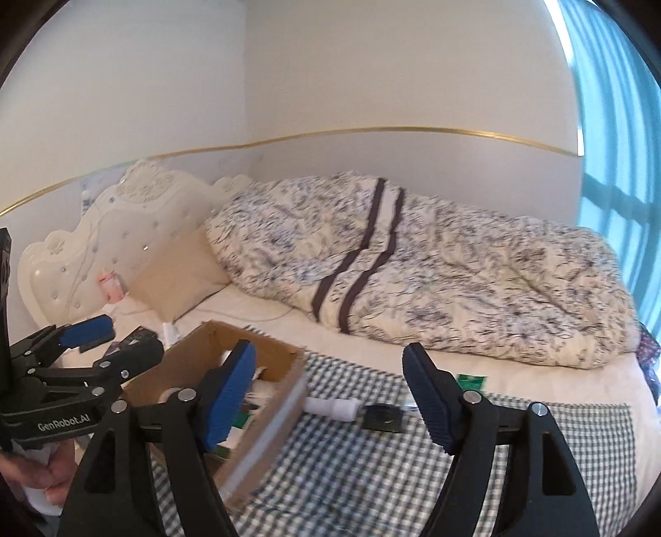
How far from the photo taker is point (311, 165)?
1399 mm

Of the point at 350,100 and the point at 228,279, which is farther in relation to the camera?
the point at 350,100

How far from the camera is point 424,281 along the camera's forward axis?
0.737 meters

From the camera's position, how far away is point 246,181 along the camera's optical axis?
1.558 meters

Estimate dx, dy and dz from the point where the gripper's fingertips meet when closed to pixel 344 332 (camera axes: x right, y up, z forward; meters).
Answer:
(0.037, -0.109, 0.538)

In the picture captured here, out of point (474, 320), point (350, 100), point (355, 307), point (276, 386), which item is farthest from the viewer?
point (350, 100)

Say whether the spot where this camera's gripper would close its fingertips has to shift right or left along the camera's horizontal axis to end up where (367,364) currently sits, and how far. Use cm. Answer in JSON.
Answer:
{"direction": "right", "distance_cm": 8.3}

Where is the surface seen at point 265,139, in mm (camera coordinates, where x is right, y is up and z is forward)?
(-433, 922, 1485)

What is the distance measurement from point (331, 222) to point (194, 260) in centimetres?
54.9

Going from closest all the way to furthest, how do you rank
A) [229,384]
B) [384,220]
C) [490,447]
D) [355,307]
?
[490,447], [229,384], [355,307], [384,220]

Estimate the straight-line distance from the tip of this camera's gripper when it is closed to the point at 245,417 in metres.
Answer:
0.307

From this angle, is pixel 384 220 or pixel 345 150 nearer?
pixel 384 220

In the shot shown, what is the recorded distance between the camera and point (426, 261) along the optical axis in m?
0.812

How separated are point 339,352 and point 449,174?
996 millimetres

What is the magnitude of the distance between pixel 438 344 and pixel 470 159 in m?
0.938

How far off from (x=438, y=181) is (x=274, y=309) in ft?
3.154

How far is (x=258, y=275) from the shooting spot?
84.2cm

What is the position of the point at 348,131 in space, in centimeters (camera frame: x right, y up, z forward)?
(10.2, 78.8, 121.9)

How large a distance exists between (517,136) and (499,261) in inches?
27.47

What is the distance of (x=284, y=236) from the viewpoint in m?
0.899

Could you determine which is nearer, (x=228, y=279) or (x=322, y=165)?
(x=228, y=279)

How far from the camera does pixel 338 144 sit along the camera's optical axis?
4.180 ft

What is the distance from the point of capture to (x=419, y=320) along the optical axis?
580 millimetres

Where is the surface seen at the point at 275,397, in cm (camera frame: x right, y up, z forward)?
(-7.3, -16.2, 31.4)

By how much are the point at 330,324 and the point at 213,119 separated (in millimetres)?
1490

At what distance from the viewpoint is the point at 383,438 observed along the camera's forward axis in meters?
0.373

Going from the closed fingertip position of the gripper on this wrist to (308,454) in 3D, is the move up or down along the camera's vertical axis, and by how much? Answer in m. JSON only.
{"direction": "down", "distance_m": 0.257}
